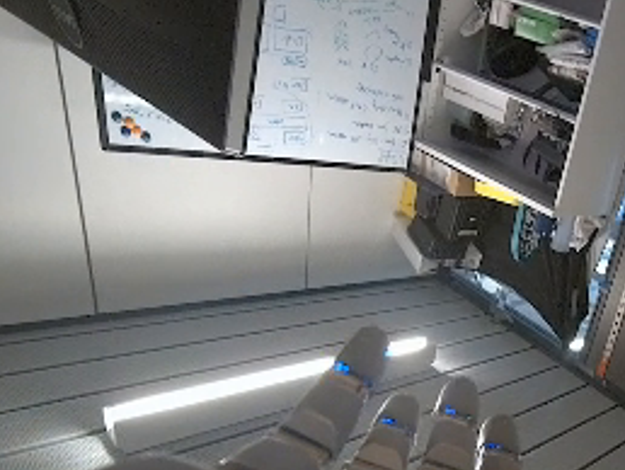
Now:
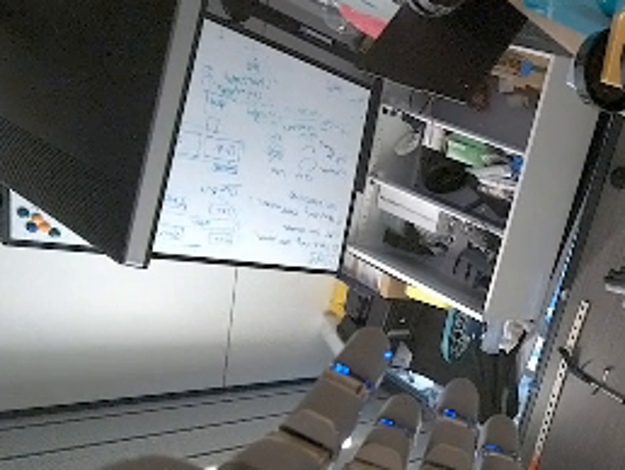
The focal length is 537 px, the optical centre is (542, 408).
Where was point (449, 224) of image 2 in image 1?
[518, 111]
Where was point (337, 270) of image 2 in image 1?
[407, 167]
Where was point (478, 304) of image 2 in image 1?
[549, 199]
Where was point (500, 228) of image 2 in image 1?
[572, 114]
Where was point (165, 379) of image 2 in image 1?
[255, 281]
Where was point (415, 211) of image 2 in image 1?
[482, 100]
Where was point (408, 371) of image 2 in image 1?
[476, 273]
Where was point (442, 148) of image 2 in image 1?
[510, 26]
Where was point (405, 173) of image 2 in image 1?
[471, 57]
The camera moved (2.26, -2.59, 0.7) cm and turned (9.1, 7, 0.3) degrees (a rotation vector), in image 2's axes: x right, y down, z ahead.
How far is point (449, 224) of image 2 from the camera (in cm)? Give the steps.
Same point in image 1: (518, 111)
Lens distortion: small, but non-square pixels can throw off triangulation
Depth: about 234.5 cm
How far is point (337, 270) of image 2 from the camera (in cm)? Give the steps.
Same point in image 1: (407, 167)
Lens distortion: small, but non-square pixels can throw off triangulation
Depth: about 246.1 cm
